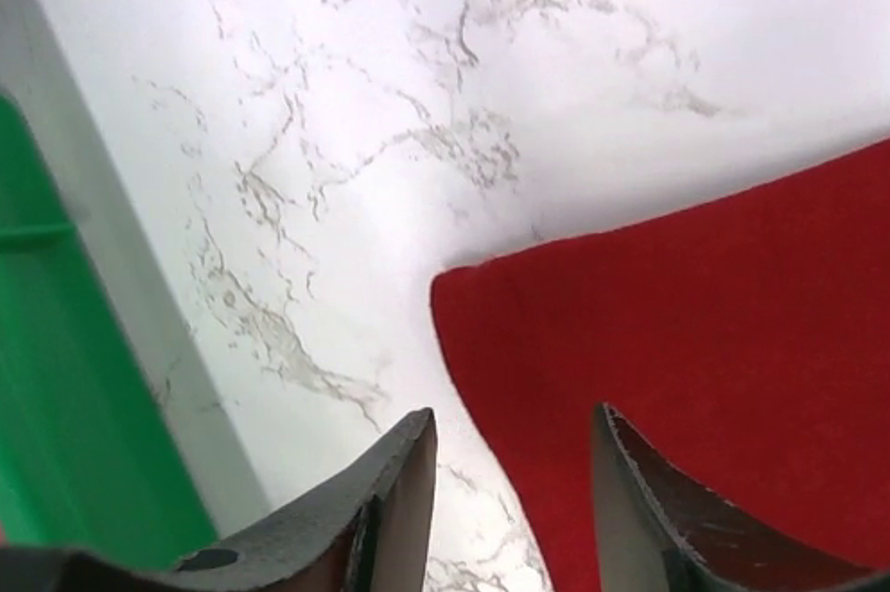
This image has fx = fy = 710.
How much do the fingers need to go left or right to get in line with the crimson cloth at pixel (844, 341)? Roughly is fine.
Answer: 8 centimeters right
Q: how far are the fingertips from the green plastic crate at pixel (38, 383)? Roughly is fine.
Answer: 13 centimeters
